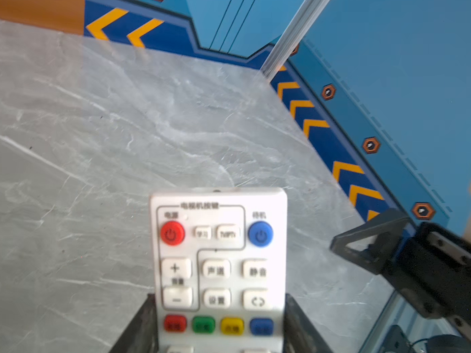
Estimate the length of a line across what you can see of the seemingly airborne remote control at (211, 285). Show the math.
Real size: about 4.6 cm
Opposite edges: (155, 285), (284, 285)
Size in pixels = 284 - 155 = 129 px
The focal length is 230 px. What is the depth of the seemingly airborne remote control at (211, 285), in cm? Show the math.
Depth = focal length * real size / size in pixels = 230 * 4.6 / 129 = 8.2 cm
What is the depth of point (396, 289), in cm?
22.4
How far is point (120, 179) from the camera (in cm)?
33.7
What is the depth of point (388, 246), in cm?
22.8
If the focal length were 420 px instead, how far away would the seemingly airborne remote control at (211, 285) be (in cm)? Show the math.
Depth = focal length * real size / size in pixels = 420 * 4.6 / 129 = 15.0 cm
